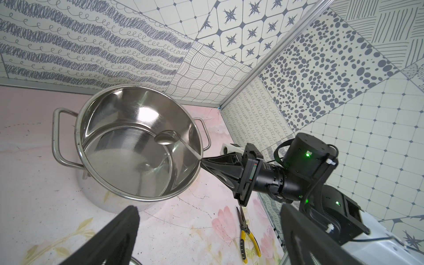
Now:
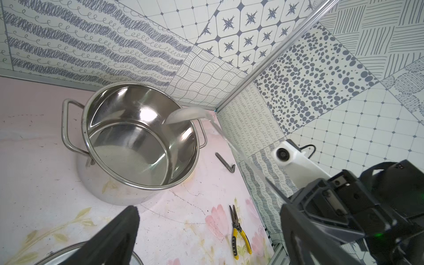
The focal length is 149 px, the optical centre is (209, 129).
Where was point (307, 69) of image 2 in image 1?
[316, 61]
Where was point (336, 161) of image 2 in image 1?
[350, 158]
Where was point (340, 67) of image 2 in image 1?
[354, 57]
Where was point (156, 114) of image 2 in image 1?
[158, 116]
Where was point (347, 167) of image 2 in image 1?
[362, 165]
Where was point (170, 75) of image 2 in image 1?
[171, 74]
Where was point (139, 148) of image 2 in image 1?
[141, 151]
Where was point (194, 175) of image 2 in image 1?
[199, 177]
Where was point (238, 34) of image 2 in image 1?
[241, 26]
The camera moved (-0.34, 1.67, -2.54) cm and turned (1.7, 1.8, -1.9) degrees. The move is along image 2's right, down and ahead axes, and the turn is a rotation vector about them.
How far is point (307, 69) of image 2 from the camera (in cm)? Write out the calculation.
Match in image 1: (316, 61)
Lens distortion: small, but non-square pixels can throw off triangulation
Depth by eye ~ 64.1 cm
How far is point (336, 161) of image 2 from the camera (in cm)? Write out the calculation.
Match in image 1: (350, 158)
Lens distortion: small
Corrected for the turn = (350, 158) rotated by (-1.7, -1.8, 1.9) degrees = (341, 166)
Disparity in x = 341 - 336 = 5 px, too small to triangulate
Depth by eye ~ 56.5 cm
